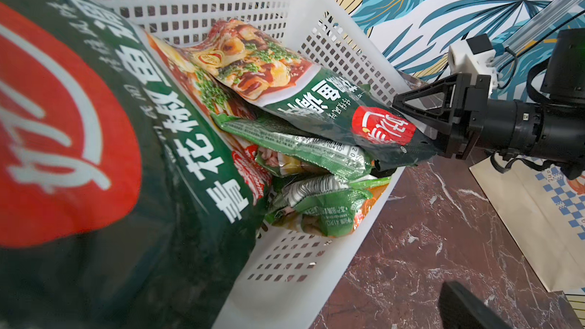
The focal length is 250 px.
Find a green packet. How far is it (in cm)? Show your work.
Position in the image: (268, 132)
Opposite edges: (238, 117), (369, 172)
Apparent span = sqrt((369 - 238)^2 + (172 - 117)^2) = 142 px
Physical span: about 10.3 cm
Distance = focal length * physical span / apparent span = 250 * 10.3 / 142 = 18.1 cm
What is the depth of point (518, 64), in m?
0.715
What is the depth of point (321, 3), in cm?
36.3
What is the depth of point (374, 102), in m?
0.284
